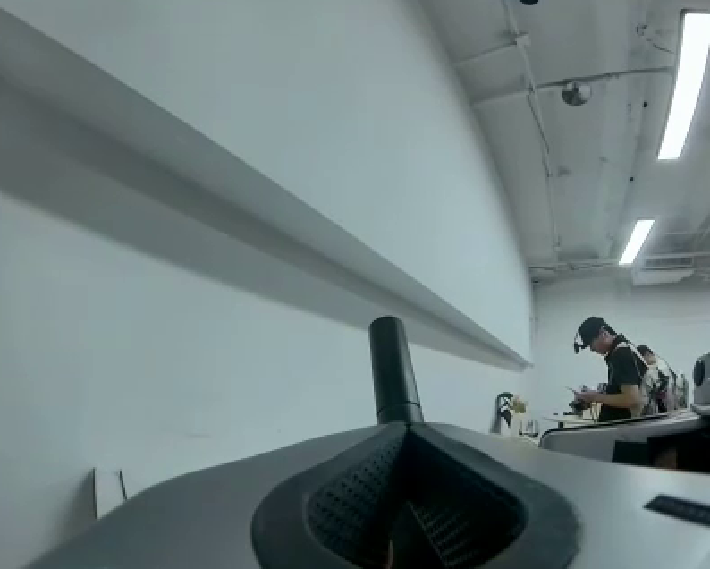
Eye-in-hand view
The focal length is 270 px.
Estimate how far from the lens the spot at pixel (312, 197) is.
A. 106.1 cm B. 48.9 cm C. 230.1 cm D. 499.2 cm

B

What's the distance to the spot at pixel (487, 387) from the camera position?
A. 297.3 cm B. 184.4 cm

B

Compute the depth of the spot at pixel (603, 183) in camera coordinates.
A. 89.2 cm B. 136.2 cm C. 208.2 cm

C

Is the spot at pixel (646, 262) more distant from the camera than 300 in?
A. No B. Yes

A

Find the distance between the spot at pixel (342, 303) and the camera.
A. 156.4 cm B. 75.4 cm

B

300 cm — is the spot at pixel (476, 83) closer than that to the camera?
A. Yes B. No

A

